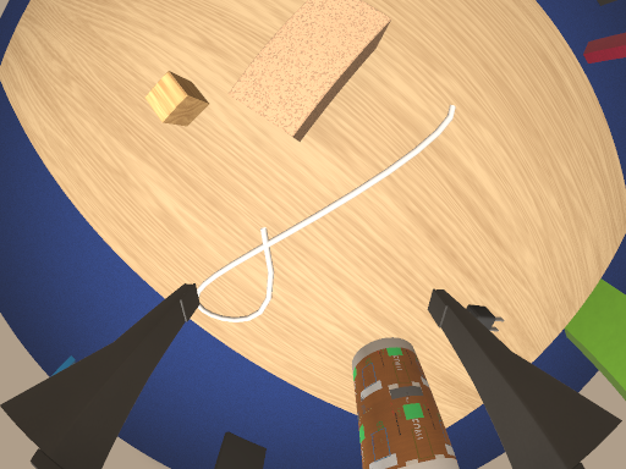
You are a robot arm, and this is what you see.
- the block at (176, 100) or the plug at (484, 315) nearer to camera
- The block
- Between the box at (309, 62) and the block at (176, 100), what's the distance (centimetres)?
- About 9.0 cm
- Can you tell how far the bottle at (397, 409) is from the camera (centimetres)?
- About 14.8 cm
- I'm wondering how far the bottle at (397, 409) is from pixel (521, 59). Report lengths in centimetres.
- About 32.6 cm
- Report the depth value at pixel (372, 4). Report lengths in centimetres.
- About 13.9 cm
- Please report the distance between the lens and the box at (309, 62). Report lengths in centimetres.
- About 11.6 cm
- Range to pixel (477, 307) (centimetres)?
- About 20.9 cm
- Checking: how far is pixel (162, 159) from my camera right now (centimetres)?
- About 18.3 cm
